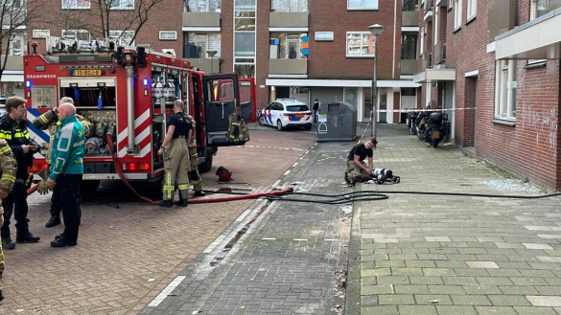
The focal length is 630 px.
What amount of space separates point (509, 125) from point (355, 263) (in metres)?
8.41

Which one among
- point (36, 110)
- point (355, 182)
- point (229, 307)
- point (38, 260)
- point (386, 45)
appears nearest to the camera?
point (229, 307)

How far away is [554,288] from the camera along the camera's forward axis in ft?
18.5

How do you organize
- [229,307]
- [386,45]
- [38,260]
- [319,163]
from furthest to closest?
[386,45], [319,163], [38,260], [229,307]

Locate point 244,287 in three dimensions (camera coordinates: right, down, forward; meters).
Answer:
(-0.35, 1.25, 6.13)

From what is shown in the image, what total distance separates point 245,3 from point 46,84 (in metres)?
30.1

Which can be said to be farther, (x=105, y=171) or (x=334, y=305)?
(x=105, y=171)

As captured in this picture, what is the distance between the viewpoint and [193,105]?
1356cm

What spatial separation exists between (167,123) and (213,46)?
95.4ft

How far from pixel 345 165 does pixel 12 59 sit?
30086 mm

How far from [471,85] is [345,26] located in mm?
20337

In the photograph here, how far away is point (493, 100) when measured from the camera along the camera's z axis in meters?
15.5

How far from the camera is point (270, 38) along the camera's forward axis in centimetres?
3944

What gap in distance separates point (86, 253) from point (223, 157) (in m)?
11.6

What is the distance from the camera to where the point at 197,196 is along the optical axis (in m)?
11.5

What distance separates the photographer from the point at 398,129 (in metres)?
32.9

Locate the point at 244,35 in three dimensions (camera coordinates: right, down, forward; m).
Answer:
(-2.32, -7.76, 39.59)

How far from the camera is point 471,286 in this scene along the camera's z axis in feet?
18.7

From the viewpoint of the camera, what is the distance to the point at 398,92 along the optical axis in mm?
39480

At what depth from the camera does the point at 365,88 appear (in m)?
39.3

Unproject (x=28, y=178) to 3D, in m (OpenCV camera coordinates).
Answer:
(-3.30, 0.27, 8.19)

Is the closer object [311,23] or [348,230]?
[348,230]

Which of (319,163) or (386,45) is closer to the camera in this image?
(319,163)
